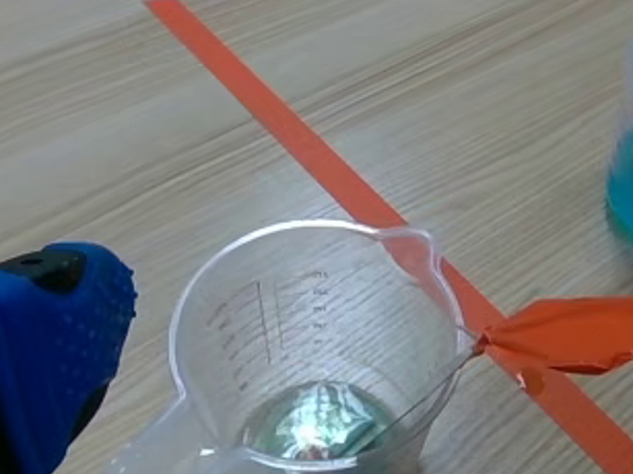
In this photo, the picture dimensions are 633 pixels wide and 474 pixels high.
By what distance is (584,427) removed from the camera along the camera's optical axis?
12.89 inches

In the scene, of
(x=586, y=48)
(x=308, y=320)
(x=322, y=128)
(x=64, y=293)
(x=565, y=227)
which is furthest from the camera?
(x=586, y=48)

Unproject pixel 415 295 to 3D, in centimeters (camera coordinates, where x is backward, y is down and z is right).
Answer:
(-28.8, 2.1, 3.6)

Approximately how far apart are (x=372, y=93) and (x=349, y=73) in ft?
0.07

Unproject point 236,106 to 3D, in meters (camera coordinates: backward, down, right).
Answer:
(-0.464, -0.074, -0.044)

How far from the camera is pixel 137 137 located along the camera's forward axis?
1.474ft

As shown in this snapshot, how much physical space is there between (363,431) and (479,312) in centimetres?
8.1

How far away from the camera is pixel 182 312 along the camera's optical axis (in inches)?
10.45

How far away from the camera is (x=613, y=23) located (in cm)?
50.7

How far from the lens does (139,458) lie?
0.783 ft

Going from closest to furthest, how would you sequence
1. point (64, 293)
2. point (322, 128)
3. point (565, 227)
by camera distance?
point (64, 293) < point (565, 227) < point (322, 128)

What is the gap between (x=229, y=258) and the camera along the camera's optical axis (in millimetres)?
286

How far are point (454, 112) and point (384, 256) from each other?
7.50 inches

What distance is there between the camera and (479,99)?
1.514ft

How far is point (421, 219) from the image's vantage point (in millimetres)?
405

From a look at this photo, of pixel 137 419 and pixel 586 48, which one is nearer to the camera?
pixel 137 419

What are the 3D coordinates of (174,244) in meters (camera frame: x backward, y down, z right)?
(-0.400, 0.004, -0.068)

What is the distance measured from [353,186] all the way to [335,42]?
12.2 cm

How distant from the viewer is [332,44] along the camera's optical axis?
499 millimetres

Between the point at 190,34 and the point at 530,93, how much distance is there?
210 mm

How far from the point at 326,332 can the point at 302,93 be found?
186mm

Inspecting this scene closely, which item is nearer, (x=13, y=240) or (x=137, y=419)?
(x=137, y=419)

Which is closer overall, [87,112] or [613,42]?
[87,112]
